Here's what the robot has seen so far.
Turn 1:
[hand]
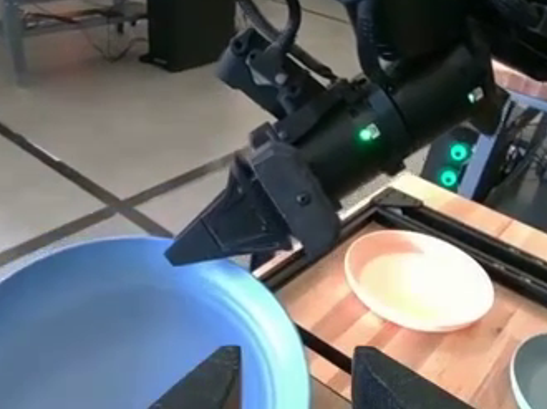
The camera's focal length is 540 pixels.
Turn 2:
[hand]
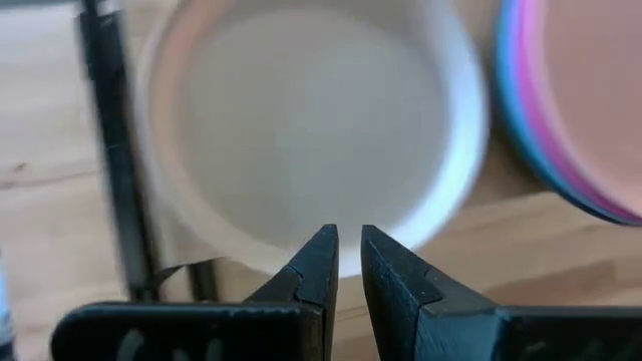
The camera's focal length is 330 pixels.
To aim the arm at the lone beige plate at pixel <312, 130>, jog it 1.7 centimetres to the left and 1.8 centimetres up.
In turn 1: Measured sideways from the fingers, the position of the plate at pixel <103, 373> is 10.0 centimetres to the left.
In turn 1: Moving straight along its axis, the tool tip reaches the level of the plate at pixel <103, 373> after 18.2 centimetres.
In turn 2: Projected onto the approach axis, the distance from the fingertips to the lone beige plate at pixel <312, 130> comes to 9.7 centimetres.
